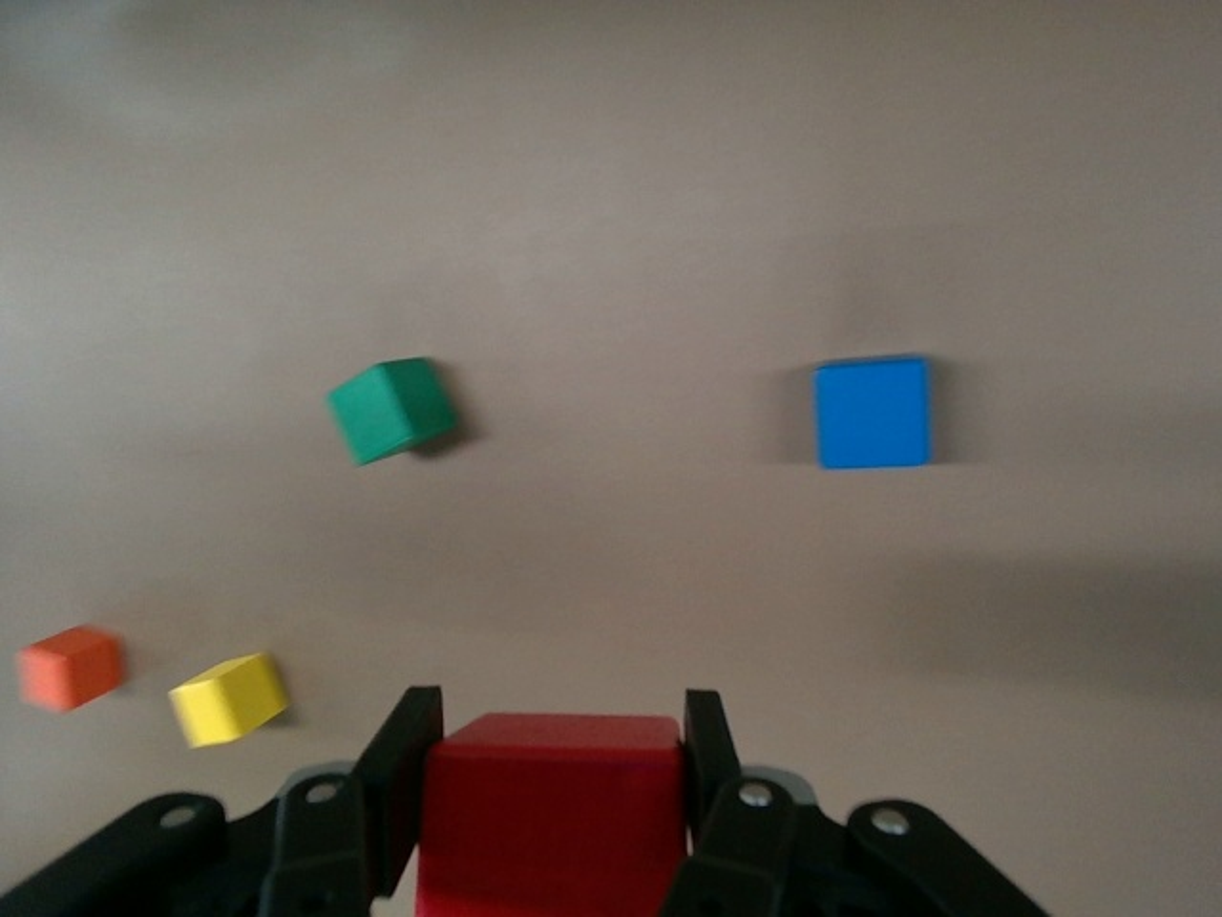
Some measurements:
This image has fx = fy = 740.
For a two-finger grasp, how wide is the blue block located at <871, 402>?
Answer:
Approximately 0.050 meters.
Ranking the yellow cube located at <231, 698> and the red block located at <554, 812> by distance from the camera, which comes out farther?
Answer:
The yellow cube.
